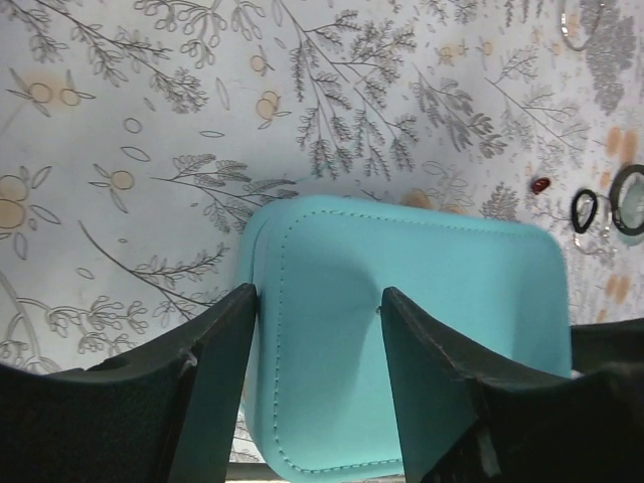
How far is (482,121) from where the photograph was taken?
0.906ft

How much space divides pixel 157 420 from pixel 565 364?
197mm

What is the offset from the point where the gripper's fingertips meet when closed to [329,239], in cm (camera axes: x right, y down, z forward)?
(0.6, -2.1, -0.3)

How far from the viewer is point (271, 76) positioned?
0.187 meters

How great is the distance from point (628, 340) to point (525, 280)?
6.5cm

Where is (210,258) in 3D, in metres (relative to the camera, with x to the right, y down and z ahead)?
(-0.055, 0.005, 0.189)

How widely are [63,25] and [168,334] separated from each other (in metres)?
0.125

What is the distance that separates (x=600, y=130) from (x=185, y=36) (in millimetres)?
387

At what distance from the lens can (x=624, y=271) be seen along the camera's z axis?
1.570ft

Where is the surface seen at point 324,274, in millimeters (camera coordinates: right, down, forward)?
(0, 10, 145)

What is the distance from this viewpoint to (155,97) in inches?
6.36

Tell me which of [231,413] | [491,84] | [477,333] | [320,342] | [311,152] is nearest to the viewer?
[231,413]

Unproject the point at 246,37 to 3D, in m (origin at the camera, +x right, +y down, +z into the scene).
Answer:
(-0.035, -0.095, 0.177)

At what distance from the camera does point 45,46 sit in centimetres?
13.9

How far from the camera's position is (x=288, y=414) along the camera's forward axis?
0.137 m

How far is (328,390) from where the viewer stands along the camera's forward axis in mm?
144

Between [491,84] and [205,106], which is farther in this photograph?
[491,84]

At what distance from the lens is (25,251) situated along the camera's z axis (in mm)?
148

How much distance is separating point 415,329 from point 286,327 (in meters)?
0.053

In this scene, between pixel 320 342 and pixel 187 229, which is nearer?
pixel 320 342

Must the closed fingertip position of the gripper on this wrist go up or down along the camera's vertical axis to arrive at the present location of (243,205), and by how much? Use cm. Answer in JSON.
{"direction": "up", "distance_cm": 3.9}

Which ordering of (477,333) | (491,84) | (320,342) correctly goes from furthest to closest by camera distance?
(491,84)
(477,333)
(320,342)

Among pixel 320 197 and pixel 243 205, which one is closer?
pixel 320 197

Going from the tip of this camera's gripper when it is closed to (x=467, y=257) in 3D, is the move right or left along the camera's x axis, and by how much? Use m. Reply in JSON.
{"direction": "right", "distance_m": 0.067}

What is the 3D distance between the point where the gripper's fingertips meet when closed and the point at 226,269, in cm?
6.4

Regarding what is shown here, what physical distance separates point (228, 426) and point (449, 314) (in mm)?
101

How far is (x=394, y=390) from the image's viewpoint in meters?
0.125
